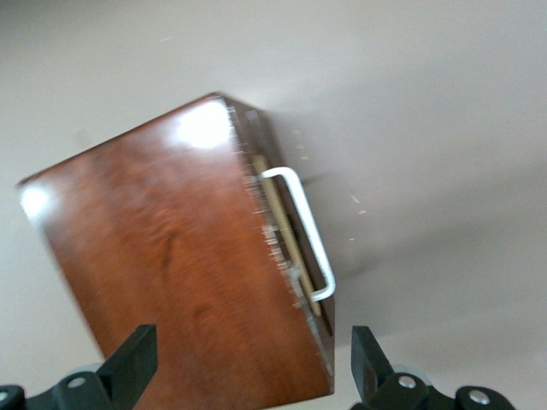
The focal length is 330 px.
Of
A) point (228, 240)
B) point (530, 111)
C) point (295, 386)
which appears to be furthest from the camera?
point (530, 111)

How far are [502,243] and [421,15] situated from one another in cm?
35.3

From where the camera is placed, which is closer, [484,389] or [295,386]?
[484,389]

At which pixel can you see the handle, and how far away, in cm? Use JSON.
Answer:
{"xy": [313, 231], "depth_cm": 38.1}

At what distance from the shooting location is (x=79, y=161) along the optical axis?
351mm

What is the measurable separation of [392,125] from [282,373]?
36.9 cm

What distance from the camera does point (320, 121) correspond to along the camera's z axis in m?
0.505

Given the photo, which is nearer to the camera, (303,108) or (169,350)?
(169,350)

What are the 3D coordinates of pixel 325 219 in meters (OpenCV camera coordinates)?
(0.079, 0.017, 0.534)

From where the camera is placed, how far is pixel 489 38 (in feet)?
1.462

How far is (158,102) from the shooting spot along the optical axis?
21.28 inches

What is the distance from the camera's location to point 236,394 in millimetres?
379

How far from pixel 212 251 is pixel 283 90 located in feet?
0.937

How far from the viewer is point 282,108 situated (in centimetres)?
50.9

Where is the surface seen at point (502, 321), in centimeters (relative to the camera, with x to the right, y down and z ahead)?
(35.9, 18.0, 52.1)

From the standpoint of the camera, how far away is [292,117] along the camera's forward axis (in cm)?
51.0

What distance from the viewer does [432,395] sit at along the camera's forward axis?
10.1cm

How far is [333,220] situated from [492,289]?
26.9 cm
